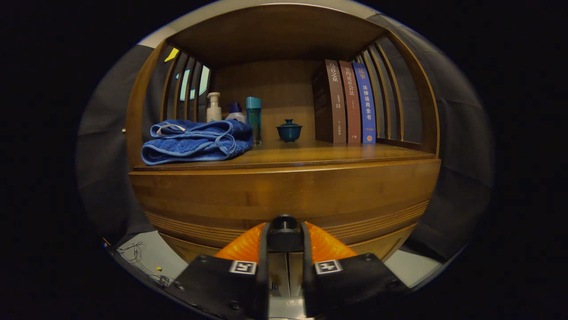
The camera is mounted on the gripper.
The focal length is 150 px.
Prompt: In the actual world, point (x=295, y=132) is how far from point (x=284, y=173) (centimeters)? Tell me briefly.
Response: I get 27.5cm.

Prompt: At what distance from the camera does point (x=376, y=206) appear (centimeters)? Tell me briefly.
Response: I'd say 14.2cm.

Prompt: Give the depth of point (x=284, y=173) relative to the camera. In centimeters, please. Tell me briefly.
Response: The depth is 13.0cm.

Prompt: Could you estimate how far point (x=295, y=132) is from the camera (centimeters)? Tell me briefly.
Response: I'd say 38.1cm.

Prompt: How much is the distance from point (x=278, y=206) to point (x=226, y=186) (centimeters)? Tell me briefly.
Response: I'd say 5.5cm.

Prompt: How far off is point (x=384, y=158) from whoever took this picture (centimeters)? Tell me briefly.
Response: The depth is 14.3cm.

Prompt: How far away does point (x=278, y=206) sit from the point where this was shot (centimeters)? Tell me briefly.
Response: 13.7cm from the camera.

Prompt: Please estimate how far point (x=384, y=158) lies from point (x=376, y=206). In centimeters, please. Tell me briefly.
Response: ~6.6cm

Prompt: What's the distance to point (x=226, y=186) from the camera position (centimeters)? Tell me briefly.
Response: Estimated at 13.1cm.

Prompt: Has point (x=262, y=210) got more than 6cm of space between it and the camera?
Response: Yes

